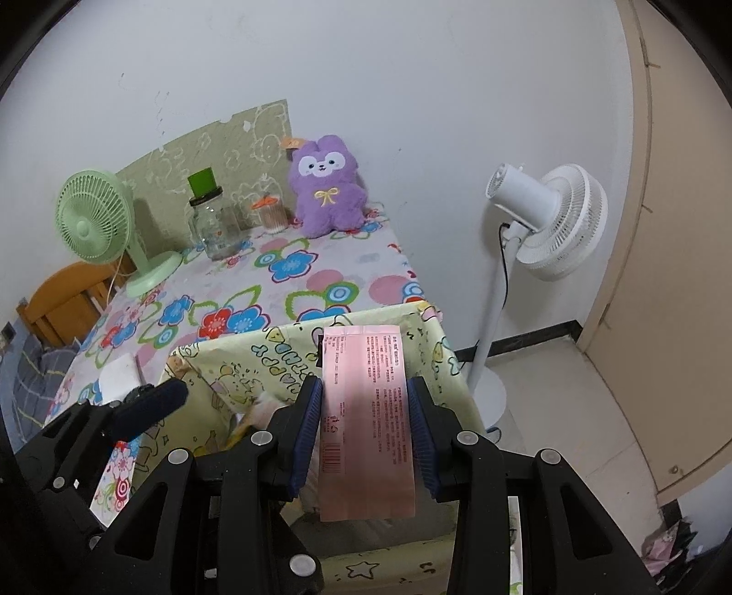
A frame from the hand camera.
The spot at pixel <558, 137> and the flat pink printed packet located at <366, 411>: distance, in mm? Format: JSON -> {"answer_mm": 866}
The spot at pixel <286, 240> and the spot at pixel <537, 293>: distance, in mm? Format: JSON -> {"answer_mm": 889}
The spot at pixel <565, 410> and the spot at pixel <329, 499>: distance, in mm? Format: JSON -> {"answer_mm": 1150}
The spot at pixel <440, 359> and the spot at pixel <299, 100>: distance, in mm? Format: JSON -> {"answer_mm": 598}
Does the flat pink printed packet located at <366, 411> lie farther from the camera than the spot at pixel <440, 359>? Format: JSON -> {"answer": false}
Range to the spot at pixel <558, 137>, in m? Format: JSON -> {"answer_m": 0.530}
